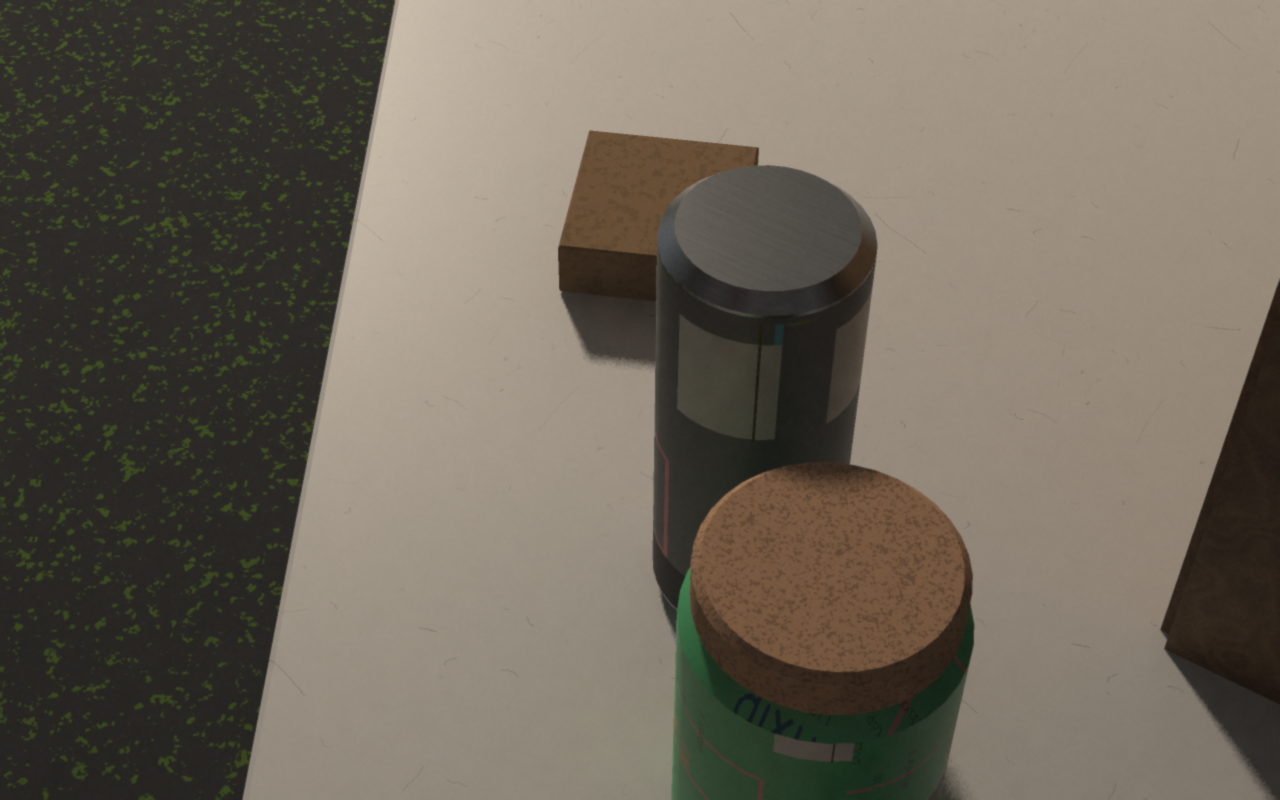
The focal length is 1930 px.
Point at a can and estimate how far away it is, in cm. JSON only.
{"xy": [752, 341], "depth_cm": 45.5}
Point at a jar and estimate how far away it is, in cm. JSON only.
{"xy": [821, 641], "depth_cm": 40.7}
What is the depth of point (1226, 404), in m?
0.607
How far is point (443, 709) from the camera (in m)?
0.528
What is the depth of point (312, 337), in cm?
163.8
